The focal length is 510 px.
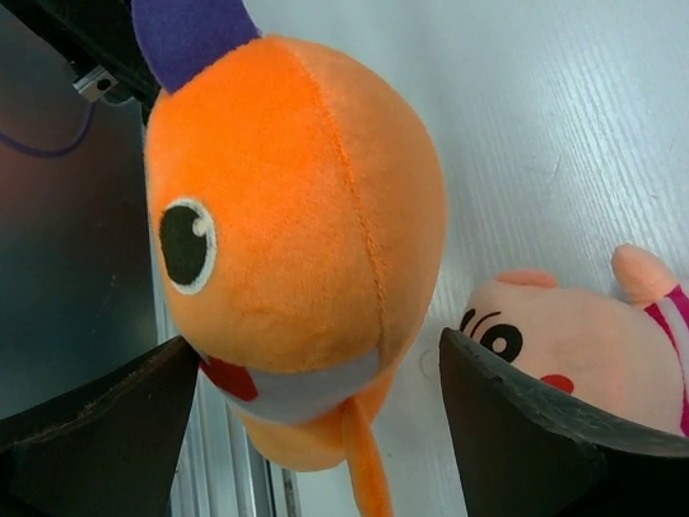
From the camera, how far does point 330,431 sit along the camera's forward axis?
0.554 ft

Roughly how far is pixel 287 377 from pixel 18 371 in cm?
56.1

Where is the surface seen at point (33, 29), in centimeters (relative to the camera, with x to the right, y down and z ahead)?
(-10.9, -8.0, 17.6)

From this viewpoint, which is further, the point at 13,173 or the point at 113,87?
the point at 13,173

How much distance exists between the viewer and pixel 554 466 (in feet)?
0.235

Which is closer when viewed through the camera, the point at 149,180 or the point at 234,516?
the point at 149,180

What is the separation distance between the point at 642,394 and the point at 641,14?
0.773 ft

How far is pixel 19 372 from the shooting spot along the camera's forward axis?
21.69 inches

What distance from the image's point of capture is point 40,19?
170 mm

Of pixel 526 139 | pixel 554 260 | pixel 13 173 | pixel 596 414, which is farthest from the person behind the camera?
pixel 13 173

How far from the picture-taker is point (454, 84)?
1.183 ft

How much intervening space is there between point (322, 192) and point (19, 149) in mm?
663

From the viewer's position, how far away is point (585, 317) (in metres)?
0.216

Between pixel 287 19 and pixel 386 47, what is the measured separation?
0.362ft

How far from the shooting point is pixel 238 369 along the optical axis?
130 millimetres

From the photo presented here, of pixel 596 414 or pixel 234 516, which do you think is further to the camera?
pixel 234 516

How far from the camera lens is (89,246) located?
526mm

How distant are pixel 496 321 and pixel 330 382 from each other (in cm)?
13.1

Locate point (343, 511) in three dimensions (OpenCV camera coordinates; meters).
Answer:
(-0.001, 0.176, 0.343)

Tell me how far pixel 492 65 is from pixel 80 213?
0.442m

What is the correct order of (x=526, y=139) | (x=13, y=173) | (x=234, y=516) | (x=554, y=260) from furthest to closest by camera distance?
(x=13, y=173), (x=234, y=516), (x=526, y=139), (x=554, y=260)

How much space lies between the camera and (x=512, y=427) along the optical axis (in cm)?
8.8

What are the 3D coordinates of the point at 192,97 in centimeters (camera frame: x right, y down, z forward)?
(-3.9, -4.1, 12.9)
